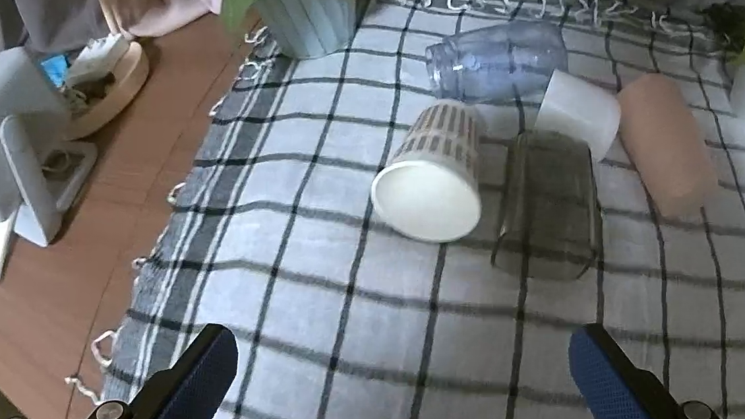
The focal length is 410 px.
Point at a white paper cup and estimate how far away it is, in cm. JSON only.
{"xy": [427, 194], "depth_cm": 26.9}
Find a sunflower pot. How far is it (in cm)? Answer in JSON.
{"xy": [306, 6], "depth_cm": 37.0}
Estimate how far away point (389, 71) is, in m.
0.414
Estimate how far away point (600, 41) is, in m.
0.427
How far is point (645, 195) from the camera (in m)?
0.312
